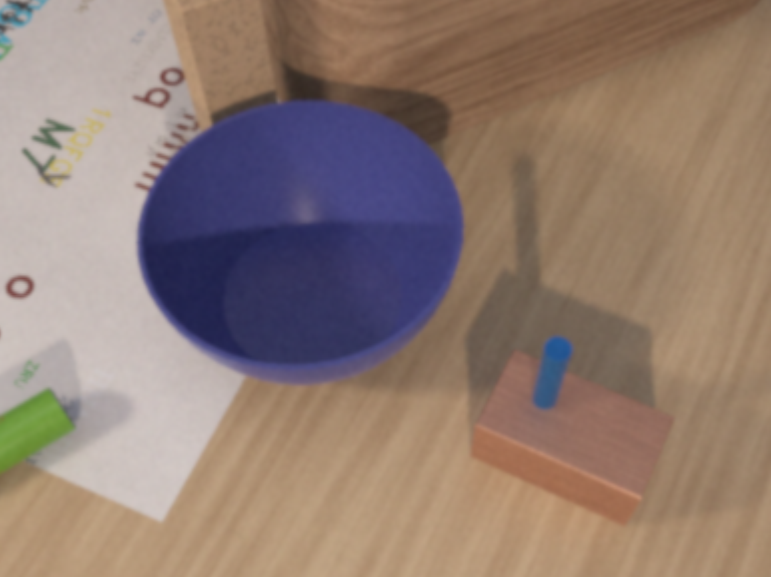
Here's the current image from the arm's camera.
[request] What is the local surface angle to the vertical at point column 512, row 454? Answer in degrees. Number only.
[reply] 1
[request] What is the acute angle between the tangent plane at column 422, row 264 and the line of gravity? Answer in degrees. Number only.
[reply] 30
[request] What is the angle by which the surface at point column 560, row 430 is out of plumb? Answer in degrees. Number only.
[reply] 90
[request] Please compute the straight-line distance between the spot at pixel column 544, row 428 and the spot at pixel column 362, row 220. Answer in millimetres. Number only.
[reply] 119
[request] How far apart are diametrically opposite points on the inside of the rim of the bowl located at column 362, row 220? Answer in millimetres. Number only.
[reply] 109
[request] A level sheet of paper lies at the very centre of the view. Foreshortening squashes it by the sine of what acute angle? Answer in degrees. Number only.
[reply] 58
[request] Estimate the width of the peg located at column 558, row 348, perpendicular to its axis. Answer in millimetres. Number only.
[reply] 9
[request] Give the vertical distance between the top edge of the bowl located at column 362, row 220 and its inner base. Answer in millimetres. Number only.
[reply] 46
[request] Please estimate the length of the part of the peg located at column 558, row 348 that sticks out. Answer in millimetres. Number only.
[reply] 36
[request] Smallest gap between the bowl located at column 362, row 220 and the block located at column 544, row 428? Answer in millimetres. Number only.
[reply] 31
